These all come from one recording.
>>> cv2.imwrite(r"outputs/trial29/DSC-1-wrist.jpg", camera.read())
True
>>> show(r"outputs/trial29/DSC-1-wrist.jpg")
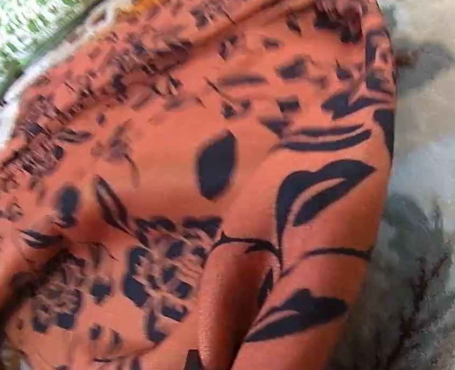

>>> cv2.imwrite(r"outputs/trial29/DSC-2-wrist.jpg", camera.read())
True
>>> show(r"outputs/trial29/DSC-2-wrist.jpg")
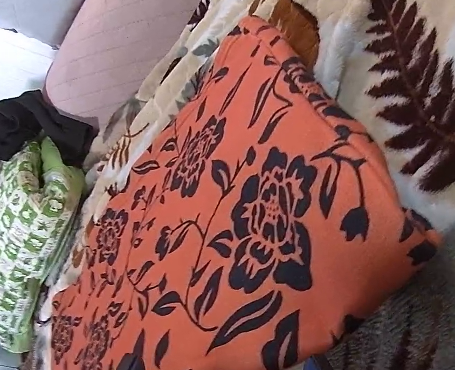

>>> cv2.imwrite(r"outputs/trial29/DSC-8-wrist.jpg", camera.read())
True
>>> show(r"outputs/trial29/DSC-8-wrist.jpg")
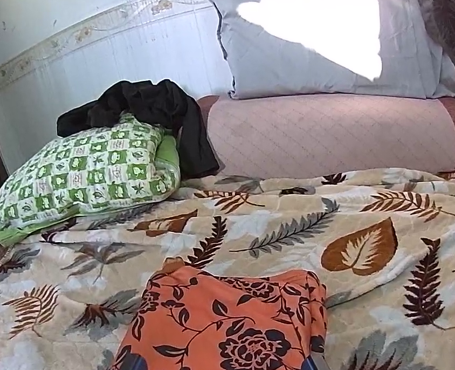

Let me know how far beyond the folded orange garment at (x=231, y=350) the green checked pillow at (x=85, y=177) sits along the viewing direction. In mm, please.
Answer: 386 millimeters
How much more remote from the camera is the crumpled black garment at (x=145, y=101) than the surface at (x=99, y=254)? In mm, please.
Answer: 214 millimeters
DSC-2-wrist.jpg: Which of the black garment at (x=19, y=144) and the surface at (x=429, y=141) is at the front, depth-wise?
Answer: the surface at (x=429, y=141)
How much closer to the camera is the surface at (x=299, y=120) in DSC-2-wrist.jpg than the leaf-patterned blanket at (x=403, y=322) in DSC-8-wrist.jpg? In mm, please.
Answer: 199 millimeters
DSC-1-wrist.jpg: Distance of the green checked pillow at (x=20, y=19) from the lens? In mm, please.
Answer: 522 millimeters
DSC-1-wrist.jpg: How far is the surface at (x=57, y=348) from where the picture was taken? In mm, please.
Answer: 182 millimeters
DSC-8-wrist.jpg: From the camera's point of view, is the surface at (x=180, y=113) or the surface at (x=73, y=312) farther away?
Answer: the surface at (x=180, y=113)
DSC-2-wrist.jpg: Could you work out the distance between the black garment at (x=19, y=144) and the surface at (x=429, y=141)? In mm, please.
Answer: 725 millimeters
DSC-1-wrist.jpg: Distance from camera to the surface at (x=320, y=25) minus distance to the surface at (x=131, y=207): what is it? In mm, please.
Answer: 41 millimeters
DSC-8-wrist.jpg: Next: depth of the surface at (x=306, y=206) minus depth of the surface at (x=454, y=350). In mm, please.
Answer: 369 millimeters
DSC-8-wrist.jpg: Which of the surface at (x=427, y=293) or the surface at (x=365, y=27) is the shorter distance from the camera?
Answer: the surface at (x=427, y=293)
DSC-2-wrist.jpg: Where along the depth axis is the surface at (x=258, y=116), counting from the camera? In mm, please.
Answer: 196 millimeters
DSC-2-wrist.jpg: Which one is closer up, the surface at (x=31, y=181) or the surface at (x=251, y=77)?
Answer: the surface at (x=251, y=77)
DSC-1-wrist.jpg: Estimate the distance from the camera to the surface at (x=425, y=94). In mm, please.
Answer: 142 millimeters
